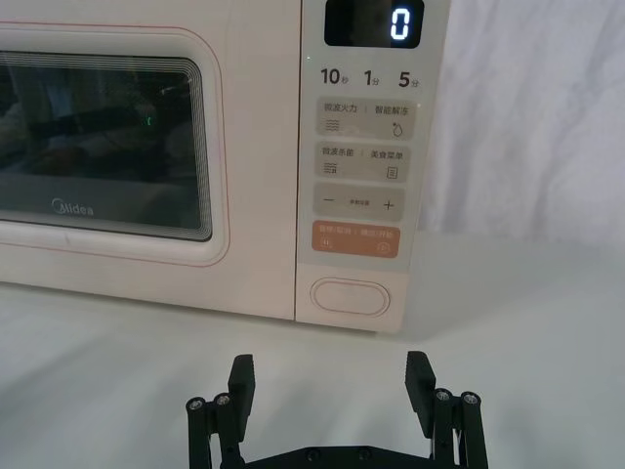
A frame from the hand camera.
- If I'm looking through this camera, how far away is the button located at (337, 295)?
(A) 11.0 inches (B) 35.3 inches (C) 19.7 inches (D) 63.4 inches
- A
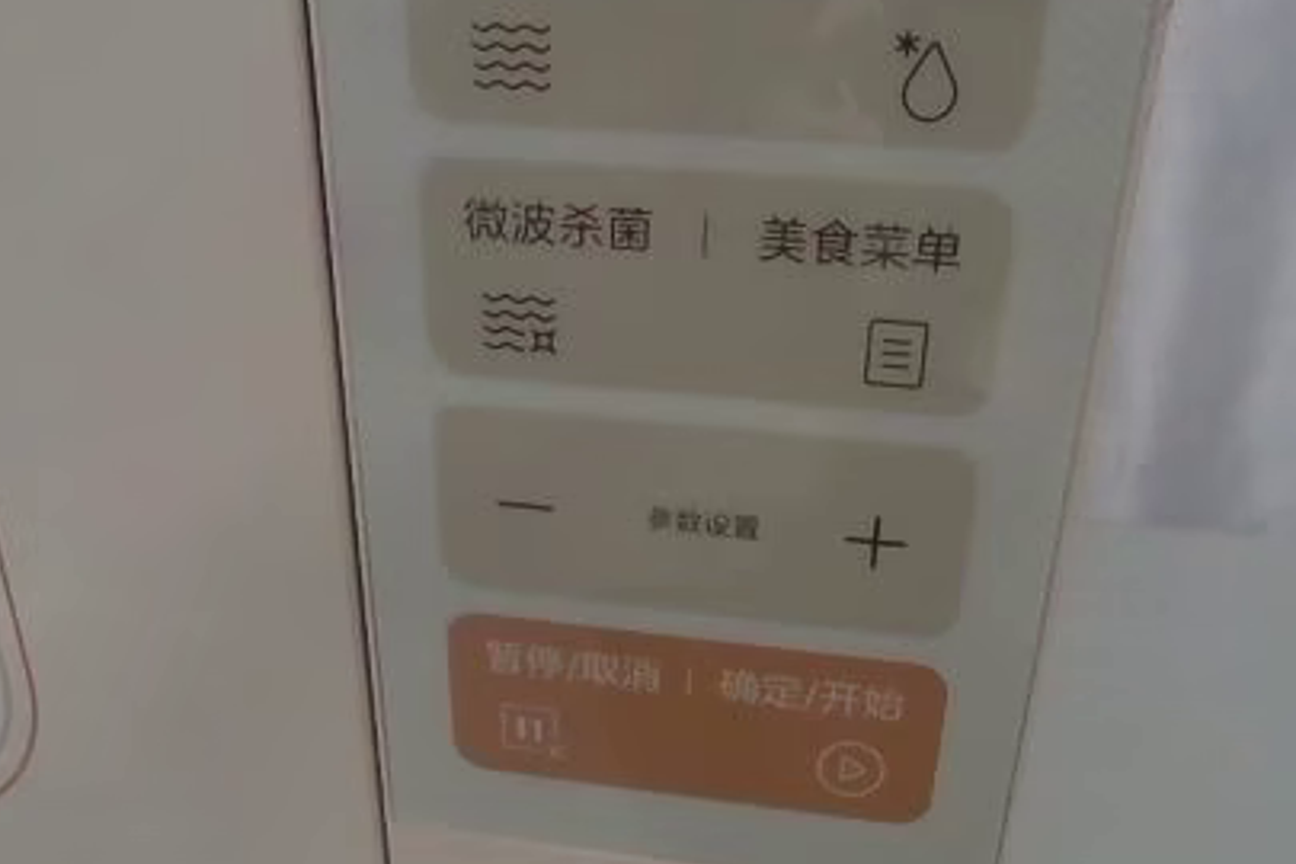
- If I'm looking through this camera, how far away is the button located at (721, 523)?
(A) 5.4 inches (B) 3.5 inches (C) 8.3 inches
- A
